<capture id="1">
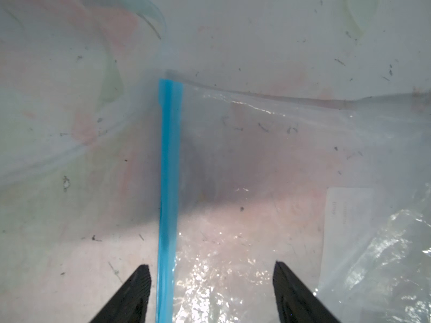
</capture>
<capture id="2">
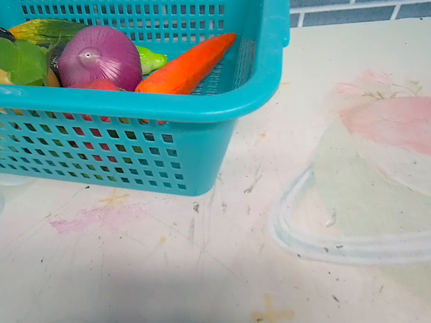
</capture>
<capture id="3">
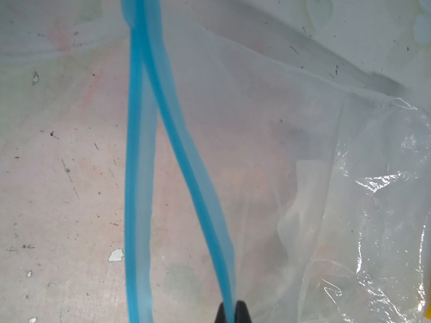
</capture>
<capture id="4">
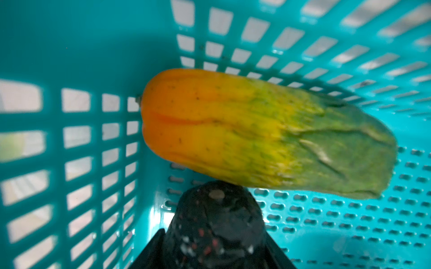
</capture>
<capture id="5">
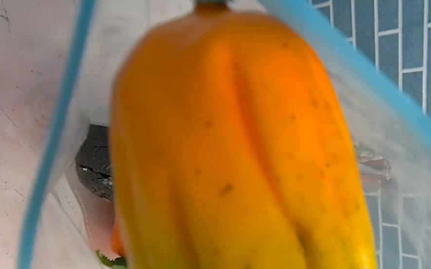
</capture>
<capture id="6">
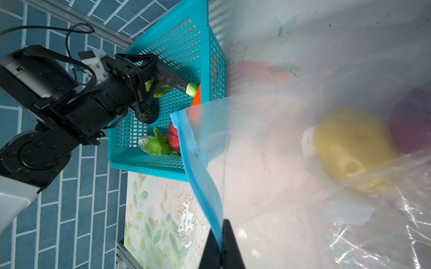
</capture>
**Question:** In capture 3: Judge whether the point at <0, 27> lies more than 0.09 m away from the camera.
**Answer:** Yes.

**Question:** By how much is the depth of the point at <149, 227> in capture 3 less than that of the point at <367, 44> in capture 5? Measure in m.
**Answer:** 0.400 m.

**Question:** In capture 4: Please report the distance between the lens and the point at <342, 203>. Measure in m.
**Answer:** Approx. 0.116 m.

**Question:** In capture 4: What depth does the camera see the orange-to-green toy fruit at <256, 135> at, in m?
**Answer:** Approx. 0.051 m.

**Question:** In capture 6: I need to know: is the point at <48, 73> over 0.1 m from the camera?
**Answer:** Yes.

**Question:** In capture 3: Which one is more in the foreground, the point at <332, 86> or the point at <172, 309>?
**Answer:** The point at <172, 309>.

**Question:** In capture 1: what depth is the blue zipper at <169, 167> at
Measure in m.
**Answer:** Approx. 0.123 m.

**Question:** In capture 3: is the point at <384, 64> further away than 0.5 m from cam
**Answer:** No.

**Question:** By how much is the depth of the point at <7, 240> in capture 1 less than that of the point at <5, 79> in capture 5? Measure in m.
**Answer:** 0.160 m.

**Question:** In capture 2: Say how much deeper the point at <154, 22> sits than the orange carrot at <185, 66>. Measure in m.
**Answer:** Approx. 0.070 m.

